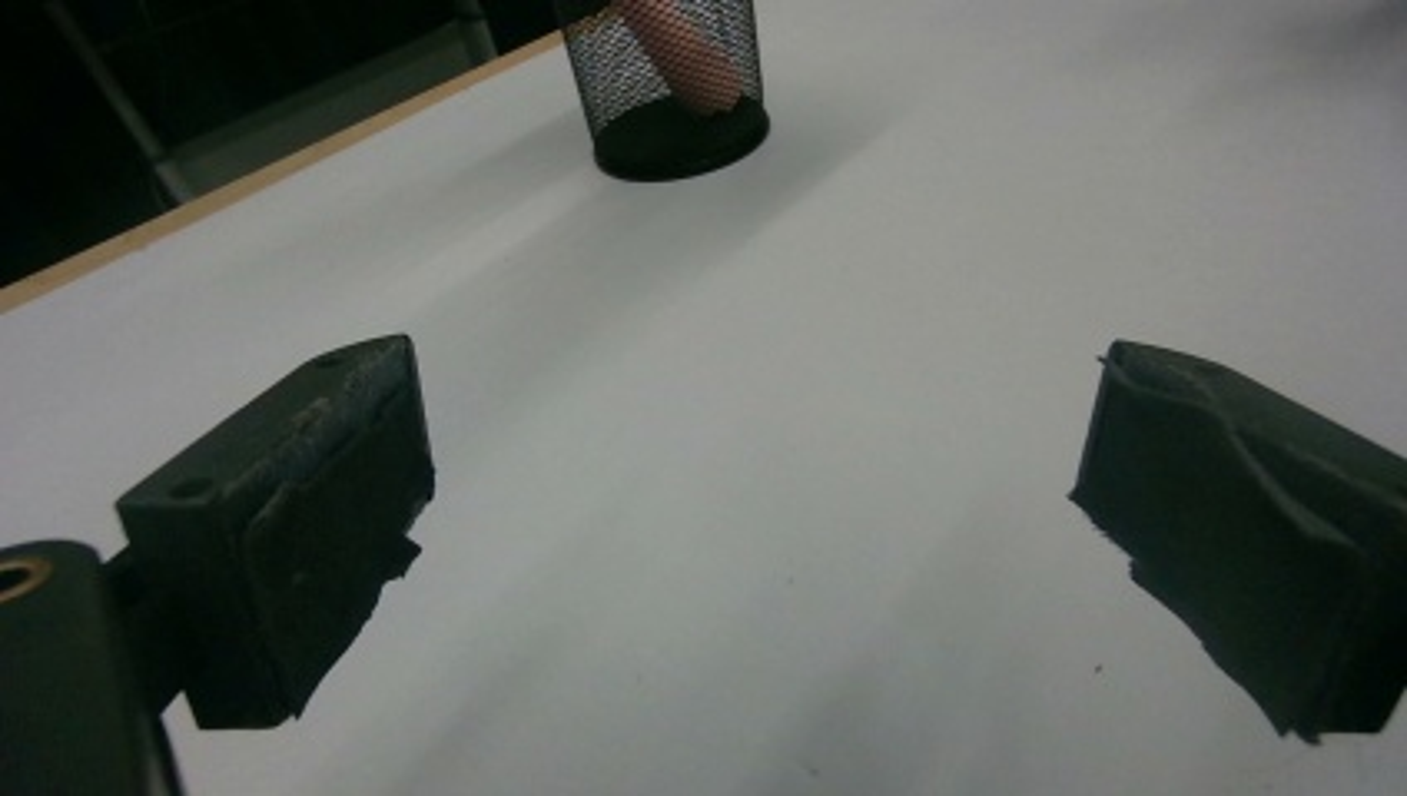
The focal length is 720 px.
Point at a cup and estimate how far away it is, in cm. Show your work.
Position in the image: (665, 87)
Edges: (580, 94), (758, 72)
Size in the image = √((758 − 580)² + (94 − 72)²) = 179 px
Real size ≈ 7.6 cm
Distance from the camera = focal length × real size ÷ size in the image = 720 × 7.6 ÷ 179 = 30.6 cm
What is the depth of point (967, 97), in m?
0.324
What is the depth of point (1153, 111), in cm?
28.7
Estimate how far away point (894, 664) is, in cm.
14.1
